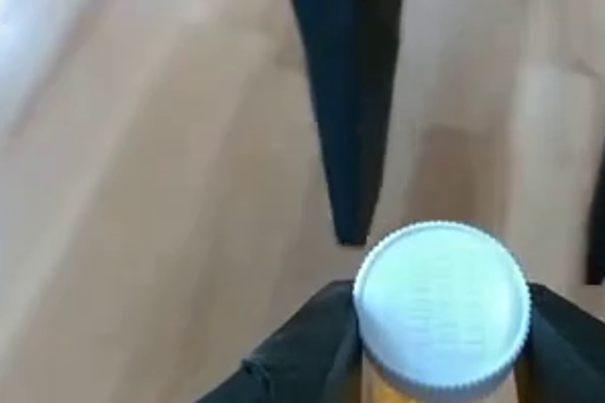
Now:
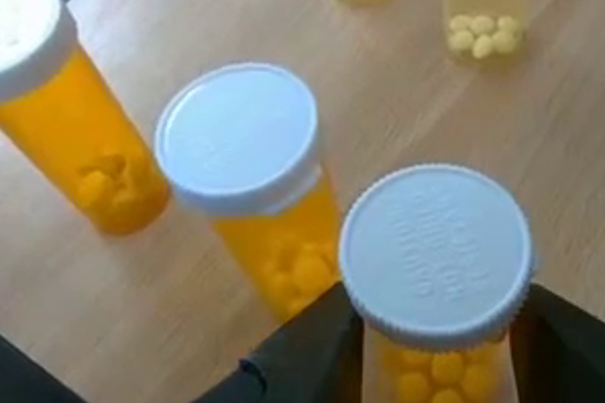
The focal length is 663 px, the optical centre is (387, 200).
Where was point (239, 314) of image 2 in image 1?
out of view
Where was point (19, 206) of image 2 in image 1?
out of view
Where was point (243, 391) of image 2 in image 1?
on the gripper
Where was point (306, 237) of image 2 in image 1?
out of view
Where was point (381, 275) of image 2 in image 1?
moved
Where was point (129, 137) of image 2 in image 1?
out of view
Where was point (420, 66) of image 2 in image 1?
out of view
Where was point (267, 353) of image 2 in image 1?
on the gripper
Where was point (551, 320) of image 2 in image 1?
on the gripper
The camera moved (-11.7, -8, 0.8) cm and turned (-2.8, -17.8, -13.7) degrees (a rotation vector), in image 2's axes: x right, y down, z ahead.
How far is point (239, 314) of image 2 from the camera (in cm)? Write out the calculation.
Match in image 1: out of view, so can't triangulate
Depth by eye: about 15.3 cm
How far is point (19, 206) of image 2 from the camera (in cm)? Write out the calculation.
Match in image 1: out of view, so can't triangulate
Depth by eye: about 17.4 cm
